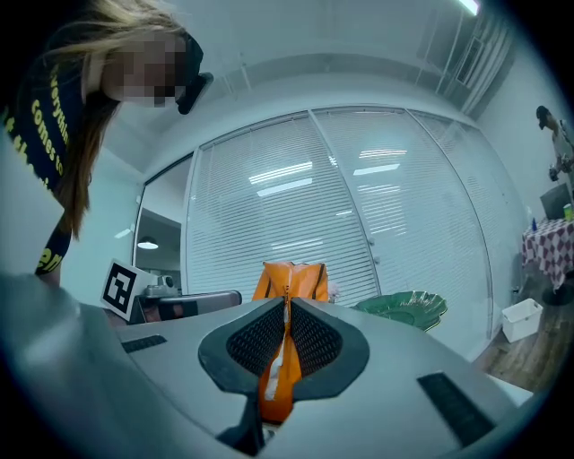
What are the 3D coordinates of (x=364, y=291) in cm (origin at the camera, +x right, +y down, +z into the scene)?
(38.5, 31.6, 58.6)

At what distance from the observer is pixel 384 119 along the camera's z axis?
85.3 centimetres

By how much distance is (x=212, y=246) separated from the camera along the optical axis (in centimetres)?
75.4

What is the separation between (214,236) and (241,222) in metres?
0.193

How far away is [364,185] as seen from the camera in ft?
2.374

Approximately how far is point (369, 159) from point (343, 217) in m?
0.477

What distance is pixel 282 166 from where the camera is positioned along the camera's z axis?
0.852 meters

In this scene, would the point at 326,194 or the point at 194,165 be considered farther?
the point at 194,165

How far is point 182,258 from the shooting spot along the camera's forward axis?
0.722 m

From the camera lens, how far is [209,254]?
0.741 meters

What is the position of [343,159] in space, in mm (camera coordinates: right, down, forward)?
(365, -455, 794)

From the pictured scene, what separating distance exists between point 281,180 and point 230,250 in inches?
20.42

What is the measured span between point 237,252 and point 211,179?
609 millimetres

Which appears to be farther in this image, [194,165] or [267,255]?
[194,165]

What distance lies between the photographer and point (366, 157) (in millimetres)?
774

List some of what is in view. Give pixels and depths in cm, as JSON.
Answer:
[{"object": "packet", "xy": [289, 281], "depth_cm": 12.1}]

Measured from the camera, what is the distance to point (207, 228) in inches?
31.25

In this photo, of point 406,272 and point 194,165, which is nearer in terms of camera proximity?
point 406,272
